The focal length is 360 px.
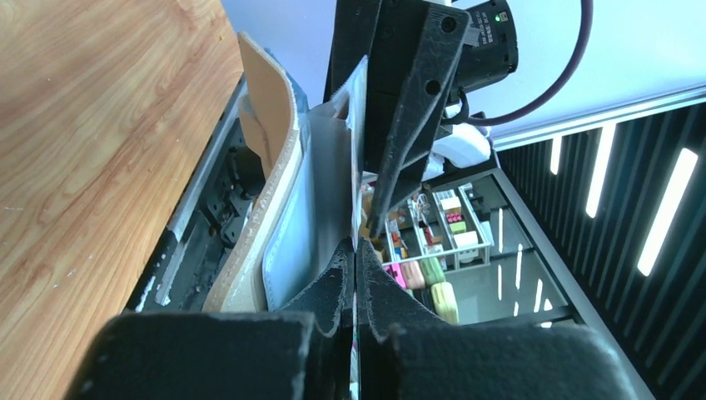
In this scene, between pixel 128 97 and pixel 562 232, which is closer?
pixel 128 97

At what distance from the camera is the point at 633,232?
3.160m

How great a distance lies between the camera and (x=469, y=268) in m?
4.576

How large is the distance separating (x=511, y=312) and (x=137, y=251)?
465.6 cm

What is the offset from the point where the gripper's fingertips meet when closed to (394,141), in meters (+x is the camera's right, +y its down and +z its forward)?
(0.018, -0.047, 0.024)

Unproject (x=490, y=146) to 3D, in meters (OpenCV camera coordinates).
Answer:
(0.194, -0.085, 0.530)

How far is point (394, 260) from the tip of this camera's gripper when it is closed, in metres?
4.622

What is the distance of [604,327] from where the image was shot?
12.435ft

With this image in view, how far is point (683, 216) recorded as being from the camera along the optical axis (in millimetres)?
2686

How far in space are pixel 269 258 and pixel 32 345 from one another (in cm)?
16.5

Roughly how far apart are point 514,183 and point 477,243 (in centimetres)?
97.2

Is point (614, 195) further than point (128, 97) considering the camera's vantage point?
Yes

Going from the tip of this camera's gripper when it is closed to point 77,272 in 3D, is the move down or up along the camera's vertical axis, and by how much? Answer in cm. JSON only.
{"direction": "down", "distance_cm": 2.3}

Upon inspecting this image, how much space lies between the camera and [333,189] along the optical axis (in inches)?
5.74

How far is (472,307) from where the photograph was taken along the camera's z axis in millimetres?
4421

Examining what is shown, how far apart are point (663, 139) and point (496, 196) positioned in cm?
216.2

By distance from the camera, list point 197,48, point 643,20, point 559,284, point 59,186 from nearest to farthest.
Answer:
point 59,186
point 197,48
point 643,20
point 559,284

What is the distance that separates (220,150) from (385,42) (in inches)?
11.44

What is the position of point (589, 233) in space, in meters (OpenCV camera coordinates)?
(2.409, 0.316, 3.746)

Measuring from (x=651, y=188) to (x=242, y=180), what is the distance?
348.1 cm

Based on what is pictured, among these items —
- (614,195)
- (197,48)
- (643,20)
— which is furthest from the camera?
(614,195)

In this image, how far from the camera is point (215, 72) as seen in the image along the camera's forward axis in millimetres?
471

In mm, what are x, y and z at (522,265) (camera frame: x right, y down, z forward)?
(2001, 758, 4404)

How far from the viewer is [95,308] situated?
0.216 m

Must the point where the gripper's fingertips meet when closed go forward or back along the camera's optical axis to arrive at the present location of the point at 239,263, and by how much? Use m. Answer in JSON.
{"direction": "back", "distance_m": 0.059}

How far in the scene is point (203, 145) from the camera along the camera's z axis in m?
0.396

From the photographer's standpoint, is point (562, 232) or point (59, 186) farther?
point (562, 232)
